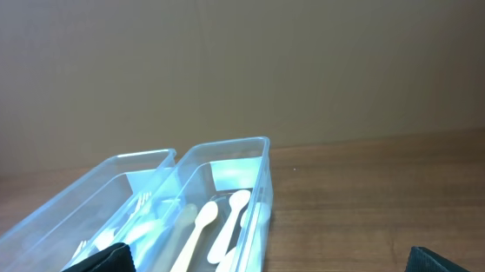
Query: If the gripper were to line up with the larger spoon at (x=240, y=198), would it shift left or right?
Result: Left.
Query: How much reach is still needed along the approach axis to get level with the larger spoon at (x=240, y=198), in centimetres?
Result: ~31.9 cm.
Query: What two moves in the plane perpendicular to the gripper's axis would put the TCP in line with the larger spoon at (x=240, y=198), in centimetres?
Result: Left by 5.0 cm and down by 18.5 cm.
